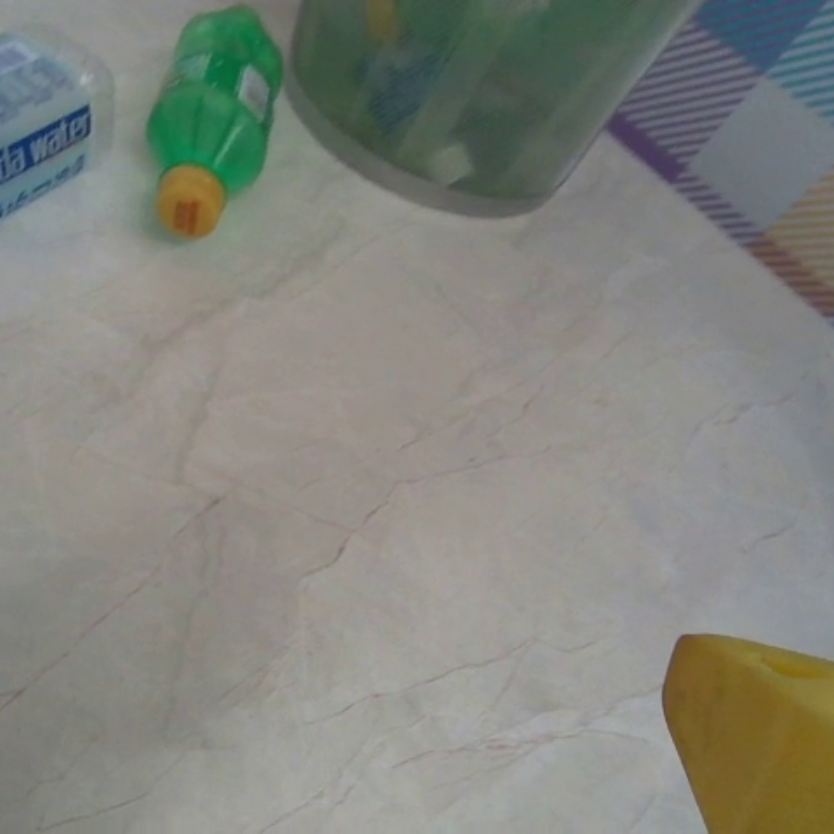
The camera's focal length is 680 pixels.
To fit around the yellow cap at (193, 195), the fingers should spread 0.030 meters.
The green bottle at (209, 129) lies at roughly 0.320 meters from the camera.
